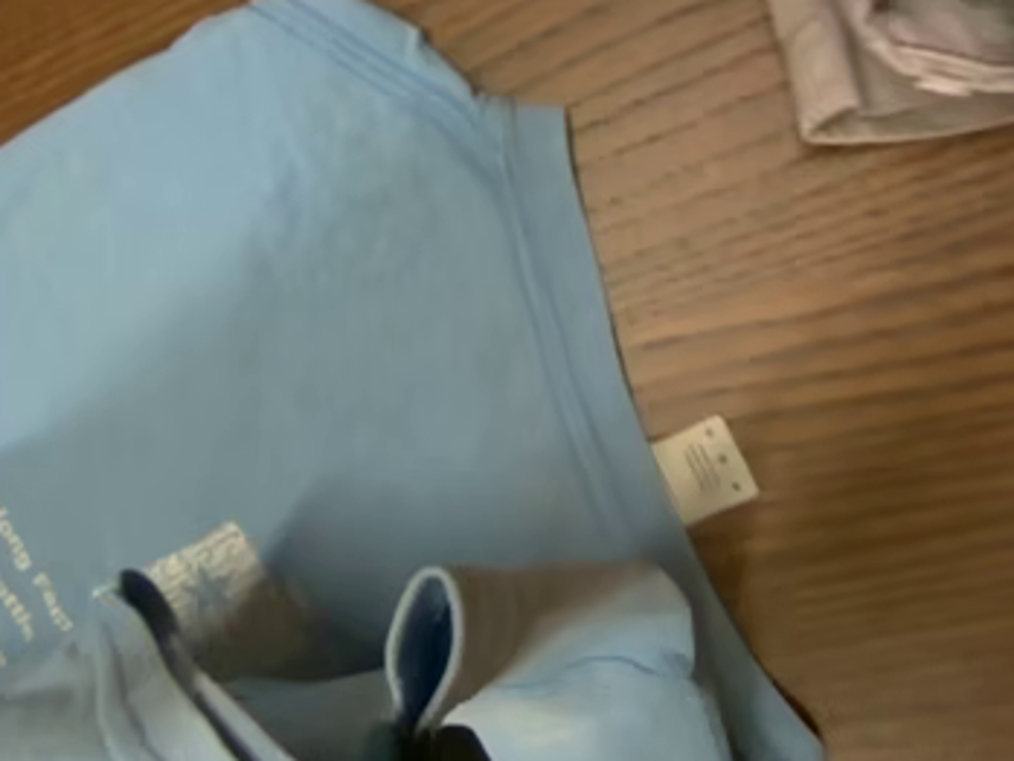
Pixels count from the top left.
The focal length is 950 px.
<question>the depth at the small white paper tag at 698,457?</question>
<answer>27.8 cm</answer>
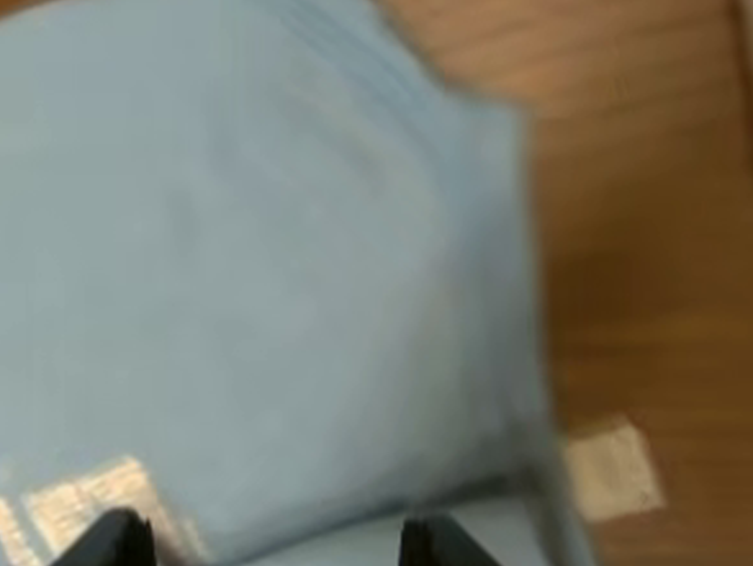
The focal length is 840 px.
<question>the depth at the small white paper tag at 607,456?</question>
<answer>25.2 cm</answer>
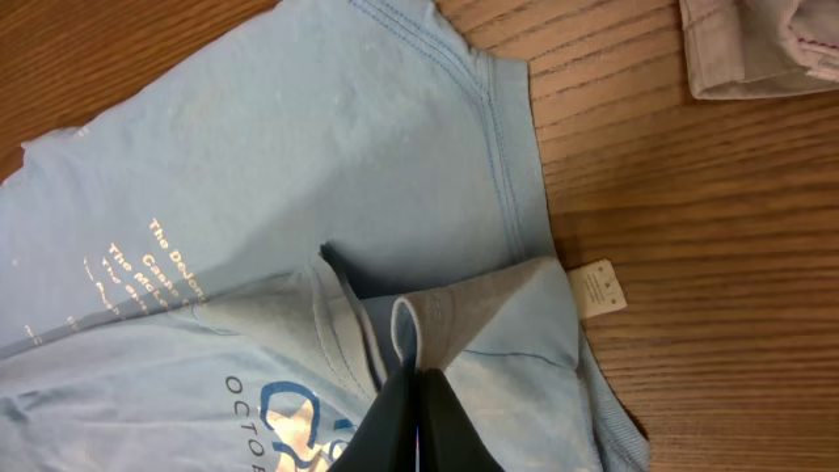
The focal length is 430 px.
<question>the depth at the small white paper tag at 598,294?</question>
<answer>21.0 cm</answer>
